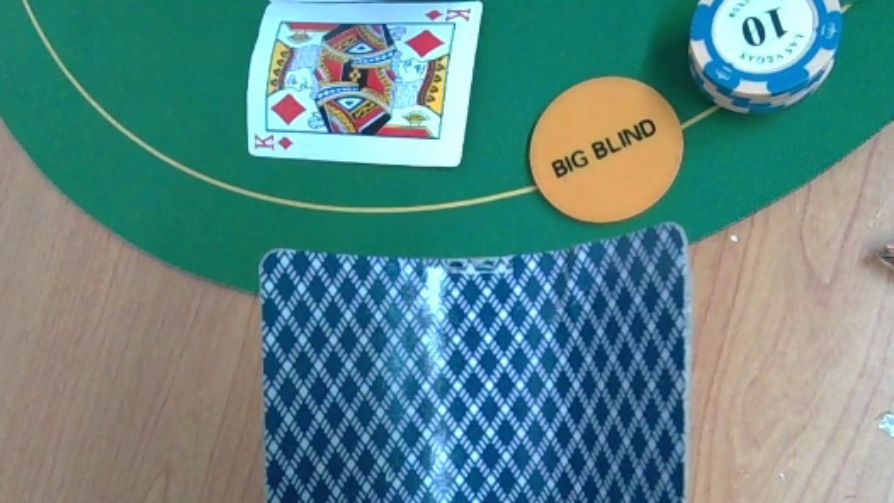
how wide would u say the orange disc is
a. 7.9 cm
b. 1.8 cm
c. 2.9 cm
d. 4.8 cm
d

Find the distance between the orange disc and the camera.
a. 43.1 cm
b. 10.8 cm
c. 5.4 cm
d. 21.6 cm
d

